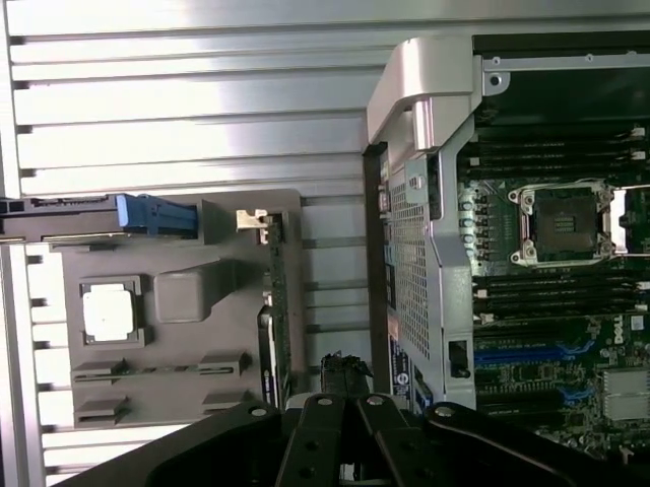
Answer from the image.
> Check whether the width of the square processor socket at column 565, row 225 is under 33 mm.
No.
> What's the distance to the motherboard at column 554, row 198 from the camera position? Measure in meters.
About 0.358 m.
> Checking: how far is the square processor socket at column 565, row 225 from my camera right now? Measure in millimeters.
About 359 mm.
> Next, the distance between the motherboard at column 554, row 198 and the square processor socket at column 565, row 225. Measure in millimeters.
About 27 mm.
